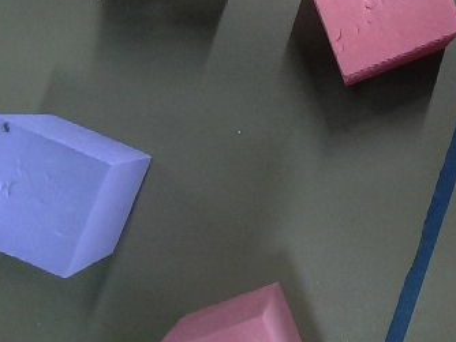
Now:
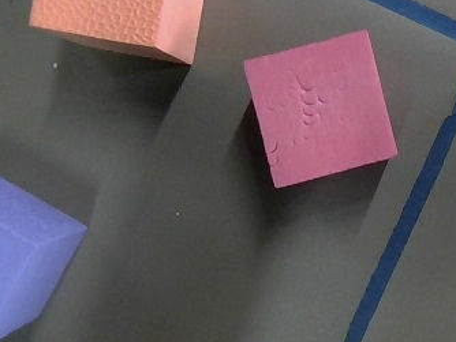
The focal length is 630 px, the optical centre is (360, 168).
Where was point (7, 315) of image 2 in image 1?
[89, 240]
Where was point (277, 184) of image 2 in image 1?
[346, 72]
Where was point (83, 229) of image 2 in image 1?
[148, 158]
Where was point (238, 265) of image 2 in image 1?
[305, 176]
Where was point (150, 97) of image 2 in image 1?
[197, 18]
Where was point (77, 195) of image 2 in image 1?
[136, 126]
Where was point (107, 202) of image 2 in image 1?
[167, 129]
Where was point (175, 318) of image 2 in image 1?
[249, 237]
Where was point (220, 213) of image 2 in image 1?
[281, 126]
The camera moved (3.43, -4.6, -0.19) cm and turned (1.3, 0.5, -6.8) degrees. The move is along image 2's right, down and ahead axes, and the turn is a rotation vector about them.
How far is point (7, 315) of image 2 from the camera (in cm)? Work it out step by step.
Same point in image 1: (89, 240)
Lens distortion: small
Without the rotation = (89, 240) rotated by (-1.3, -0.5, 6.8) degrees = (74, 222)
Parallax in y = 222 - 315 = -93 px
Pixels from centre = 222 - 168 = 54 px
Depth = (focal length · move down - pixels from centre · move ahead) / parallax = (630 · (-4.6) - 54 · (-0.19)) / (-93) = (-2898 - (-10.26)) / (-93) = -2887.74 / (-93) = 31.1 cm
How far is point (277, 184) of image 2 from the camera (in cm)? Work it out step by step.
Same point in image 1: (346, 72)
Lens distortion: small
Without the rotation = (346, 72) rotated by (-1.3, -0.5, 6.8) degrees = (351, 85)
Parallax in y = 85 - 184 = -99 px
Pixels from centre = 85 - 168 = -83 px
Depth = (focal length · move down - pixels from centre · move ahead) / parallax = (630 · (-4.6) - (-83) · (-0.19)) / (-99) = (-2898 - 15.77) / (-99) = -2913.77 / (-99) = 29.4 cm
